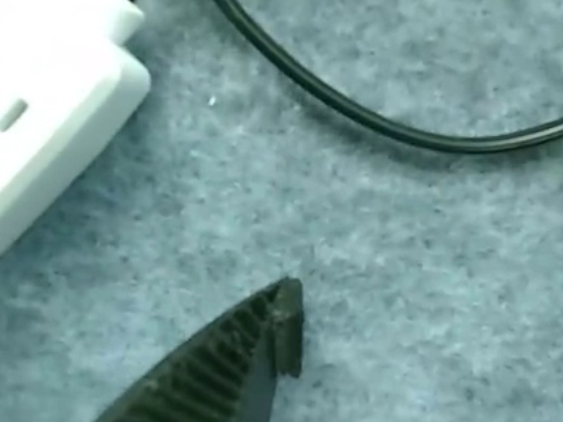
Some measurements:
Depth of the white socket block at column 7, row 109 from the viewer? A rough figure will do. From where the picture was taken, the white socket block at column 7, row 109 is about 10 centimetres away.
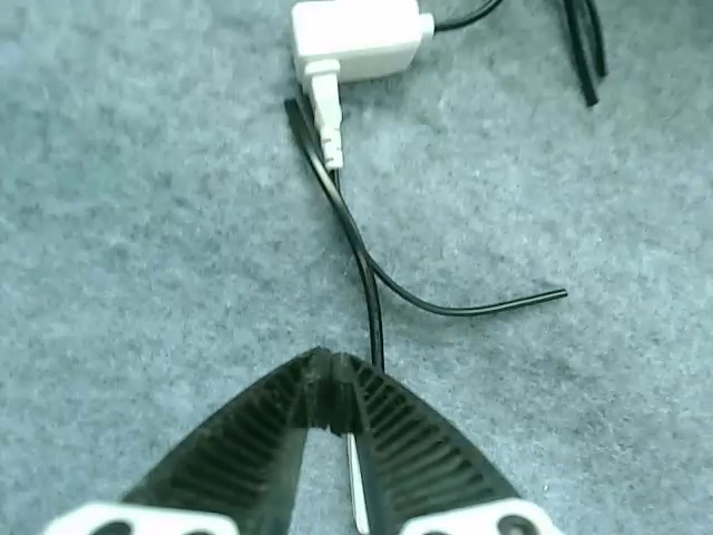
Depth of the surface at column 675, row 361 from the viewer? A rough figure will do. From where the picture was taken, the surface at column 675, row 361 is about 23 centimetres away.
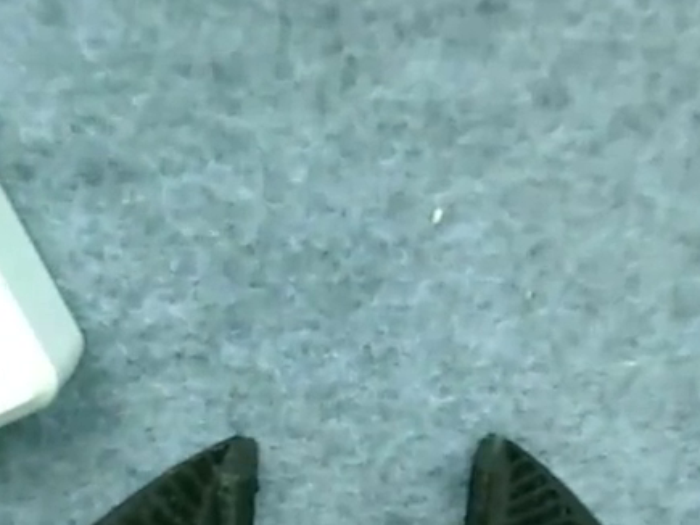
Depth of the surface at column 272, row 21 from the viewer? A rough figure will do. From where the picture was taken, the surface at column 272, row 21 is about 9 centimetres away.
